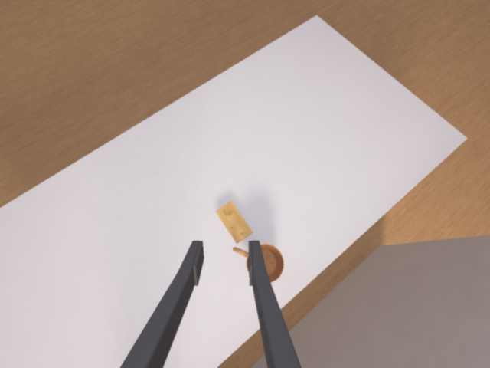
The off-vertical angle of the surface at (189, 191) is 90 deg.
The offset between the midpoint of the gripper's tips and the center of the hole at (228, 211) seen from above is 105mm.
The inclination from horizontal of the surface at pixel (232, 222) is 0 deg.
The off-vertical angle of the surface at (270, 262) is 90 deg.
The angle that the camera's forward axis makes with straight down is 18 deg.
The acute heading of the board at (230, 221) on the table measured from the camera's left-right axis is 55 deg.
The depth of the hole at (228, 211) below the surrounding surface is 6mm.
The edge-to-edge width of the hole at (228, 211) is 23mm.
